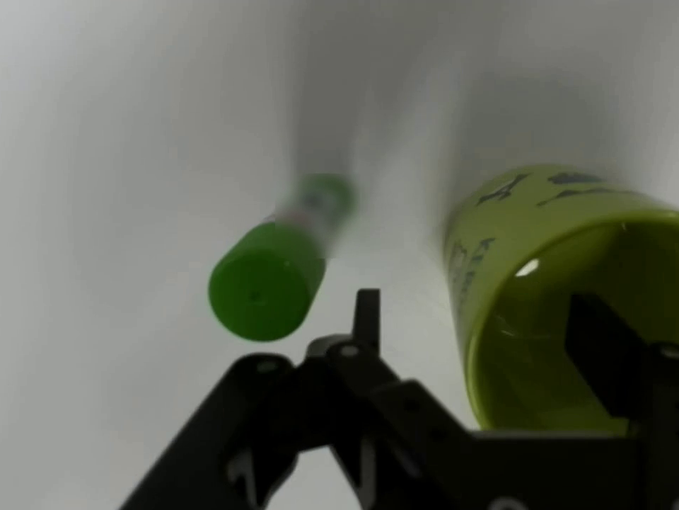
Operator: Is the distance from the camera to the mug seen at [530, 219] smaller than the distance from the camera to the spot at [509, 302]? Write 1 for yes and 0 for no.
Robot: 1
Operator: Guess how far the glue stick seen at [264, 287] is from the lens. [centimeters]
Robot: 13.0 cm
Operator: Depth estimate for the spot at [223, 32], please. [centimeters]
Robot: 20.7 cm
